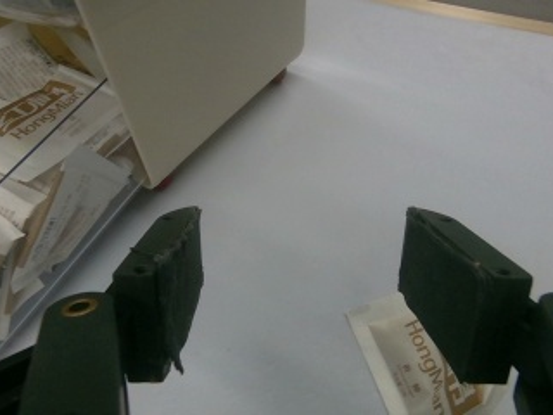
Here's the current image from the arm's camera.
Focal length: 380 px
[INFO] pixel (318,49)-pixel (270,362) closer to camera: pixel (270,362)
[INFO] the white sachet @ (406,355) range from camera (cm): 14.9
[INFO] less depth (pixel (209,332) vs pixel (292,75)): pixel (209,332)
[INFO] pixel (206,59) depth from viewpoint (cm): 18.4
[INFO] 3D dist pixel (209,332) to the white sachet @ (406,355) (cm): 8.2
